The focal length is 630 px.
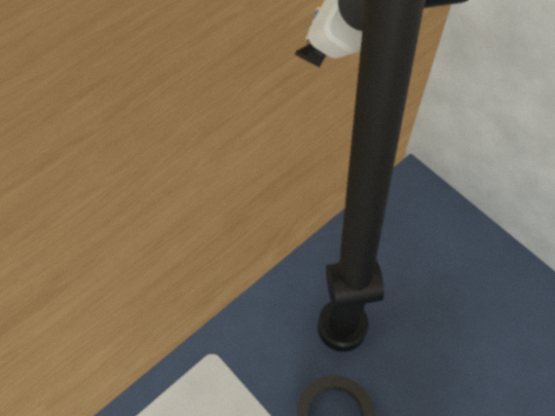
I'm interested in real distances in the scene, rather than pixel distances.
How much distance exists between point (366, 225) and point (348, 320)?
24.0 cm

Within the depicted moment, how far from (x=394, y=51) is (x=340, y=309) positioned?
0.43 meters

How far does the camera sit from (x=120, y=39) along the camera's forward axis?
8.129 feet

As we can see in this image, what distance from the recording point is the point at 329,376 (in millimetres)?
876

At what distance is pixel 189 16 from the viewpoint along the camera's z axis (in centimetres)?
253.5

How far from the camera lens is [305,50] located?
2.366ft

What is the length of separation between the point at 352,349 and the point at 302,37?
1.79 meters

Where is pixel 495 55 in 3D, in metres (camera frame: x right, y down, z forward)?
(0.277, -0.193, 0.801)

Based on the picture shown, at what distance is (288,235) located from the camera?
205.4 cm

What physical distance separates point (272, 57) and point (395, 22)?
6.698 ft

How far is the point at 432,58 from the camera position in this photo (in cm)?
242.0

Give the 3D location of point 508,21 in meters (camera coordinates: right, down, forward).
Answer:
(0.274, -0.222, 0.752)

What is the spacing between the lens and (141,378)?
89.9 centimetres

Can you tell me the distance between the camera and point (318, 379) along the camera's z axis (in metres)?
0.87

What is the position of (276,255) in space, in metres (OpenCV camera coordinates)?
(-0.002, 0.153, 2.020)

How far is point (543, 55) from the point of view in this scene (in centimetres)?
74.5

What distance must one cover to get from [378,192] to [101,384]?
146.8 cm
